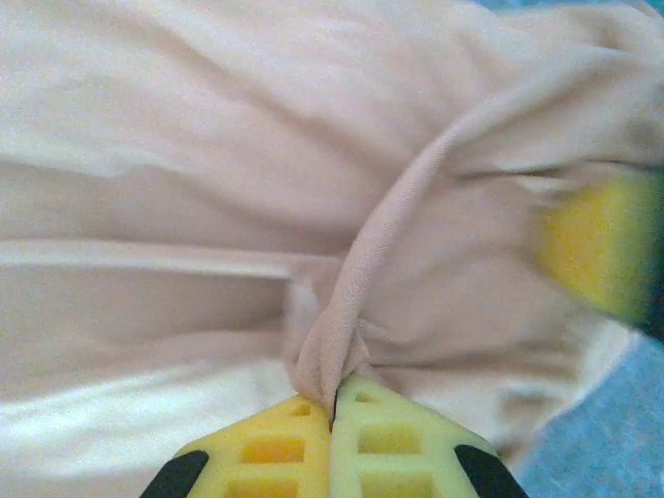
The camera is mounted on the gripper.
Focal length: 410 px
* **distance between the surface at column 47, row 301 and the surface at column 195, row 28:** 0.12 m.
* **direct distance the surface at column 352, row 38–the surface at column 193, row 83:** 0.07 m.
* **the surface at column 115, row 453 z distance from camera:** 0.14 m.
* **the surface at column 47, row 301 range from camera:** 0.14 m.
